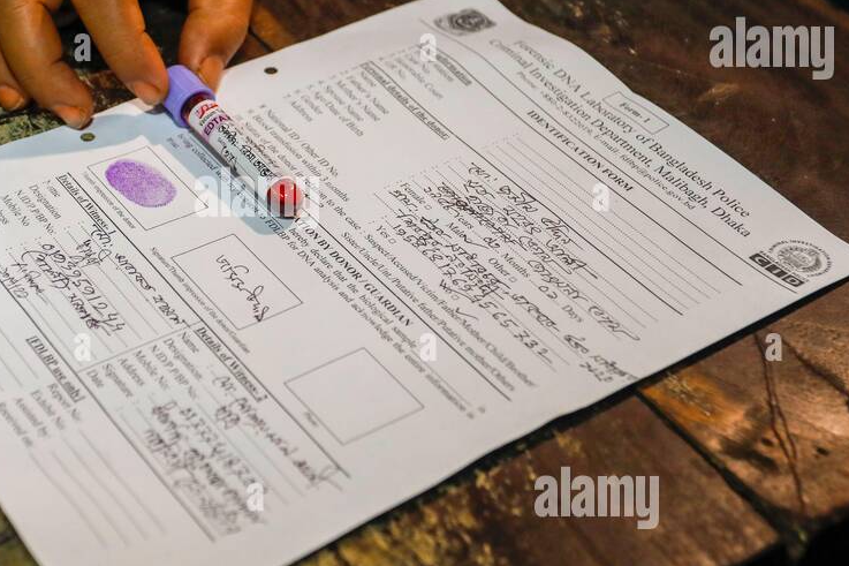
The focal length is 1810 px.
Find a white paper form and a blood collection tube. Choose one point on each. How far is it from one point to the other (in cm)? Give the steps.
White paper form: at (310, 324), depth ~ 57.2 cm
Blood collection tube: at (230, 141), depth ~ 62.4 cm
Gap in the image plane ~ 6.6 cm
Depth gap = 62.4 - 57.2 = 5.2 cm
Straight-line distance = sqrt(gap in the image plane**2 + depth gap**2) = sqrt(6.6**2 + 5.2**2) = 8.4 cm
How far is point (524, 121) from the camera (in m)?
0.659
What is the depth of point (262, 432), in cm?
54.1
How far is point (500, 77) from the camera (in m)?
0.681
